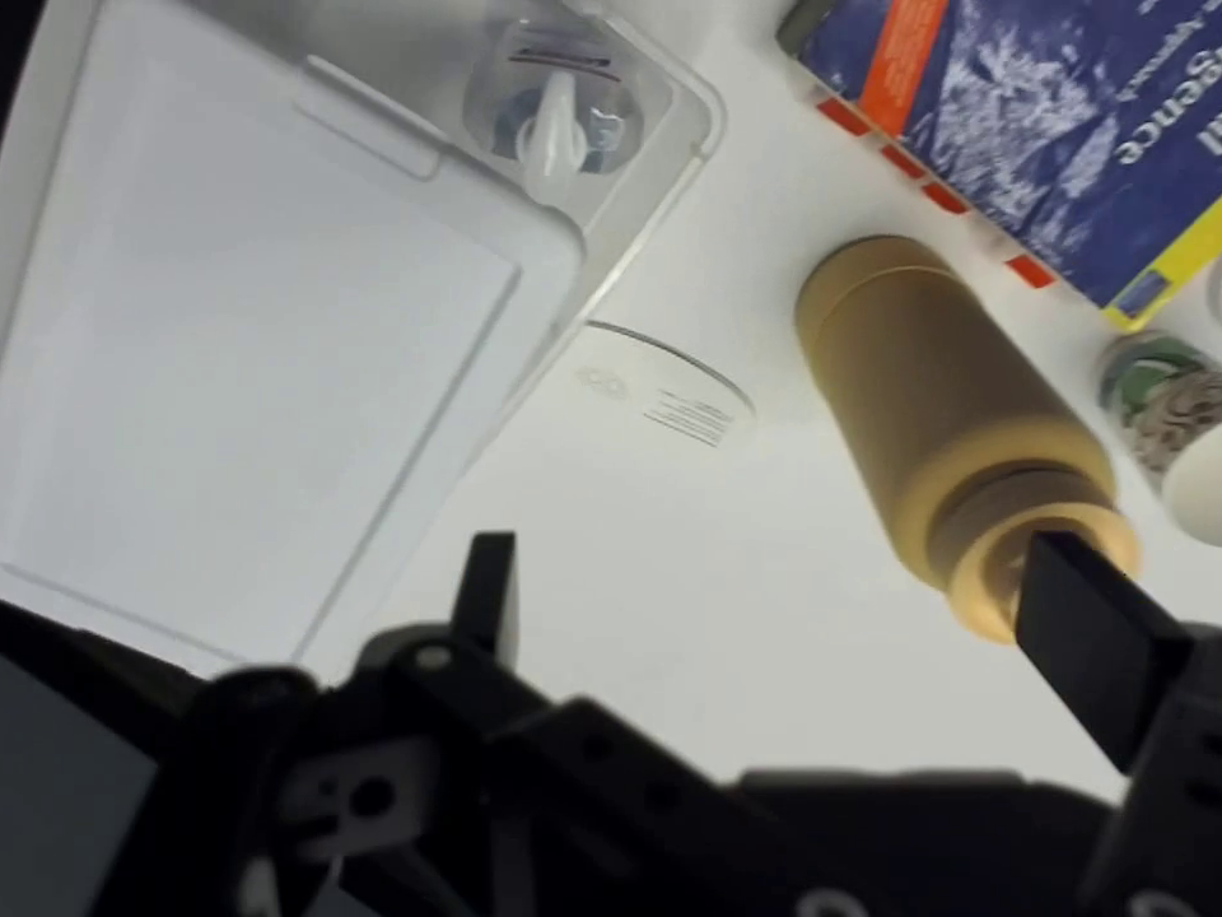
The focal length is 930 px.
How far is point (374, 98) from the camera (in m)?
0.352
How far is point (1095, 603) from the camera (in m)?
0.136
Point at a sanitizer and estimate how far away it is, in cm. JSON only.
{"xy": [555, 134], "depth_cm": 33.3}
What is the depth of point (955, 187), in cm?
45.9
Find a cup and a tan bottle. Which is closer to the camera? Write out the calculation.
Cup: at (1218, 440), depth ≈ 47.1 cm
Tan bottle: at (952, 408), depth ≈ 37.8 cm
Compare the depths: 37.8 < 47.1
Closer to the camera: tan bottle
